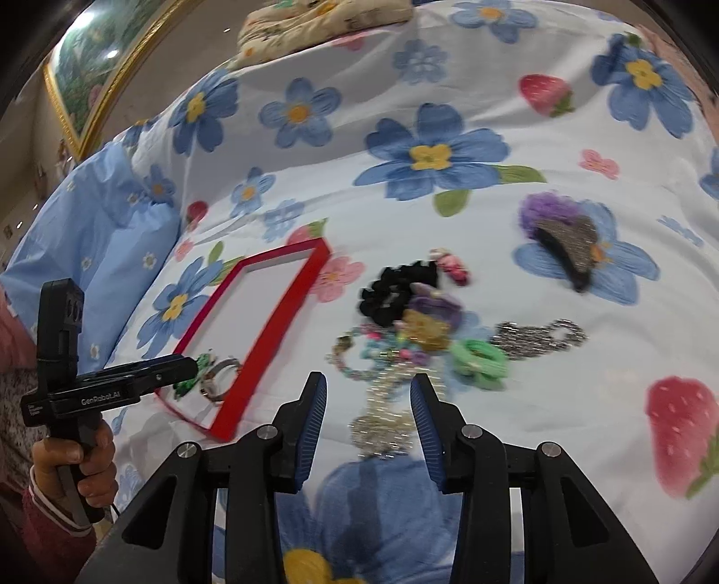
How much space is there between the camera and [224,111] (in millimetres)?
464

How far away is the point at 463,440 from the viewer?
0.07 metres

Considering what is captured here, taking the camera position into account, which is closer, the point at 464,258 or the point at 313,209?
the point at 464,258

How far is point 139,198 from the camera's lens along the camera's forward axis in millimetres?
683

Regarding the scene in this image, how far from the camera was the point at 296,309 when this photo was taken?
325 millimetres

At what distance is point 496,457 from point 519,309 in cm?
18.6

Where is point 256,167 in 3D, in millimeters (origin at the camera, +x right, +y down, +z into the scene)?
(-262, -340, 572)

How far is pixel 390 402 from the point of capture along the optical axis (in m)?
0.20

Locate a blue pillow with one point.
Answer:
(90,225)

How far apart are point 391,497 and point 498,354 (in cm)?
12.8

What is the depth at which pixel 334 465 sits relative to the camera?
0.572ft

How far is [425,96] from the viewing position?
1.353 feet

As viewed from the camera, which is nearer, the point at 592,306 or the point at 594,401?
the point at 594,401

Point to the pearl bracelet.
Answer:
(386, 404)

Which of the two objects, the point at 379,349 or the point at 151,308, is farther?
the point at 151,308

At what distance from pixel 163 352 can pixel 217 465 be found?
47.4 cm

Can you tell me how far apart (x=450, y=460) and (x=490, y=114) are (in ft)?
1.86

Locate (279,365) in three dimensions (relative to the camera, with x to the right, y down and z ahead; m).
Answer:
(-0.090, 0.061, 0.280)

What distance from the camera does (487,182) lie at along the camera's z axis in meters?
0.36
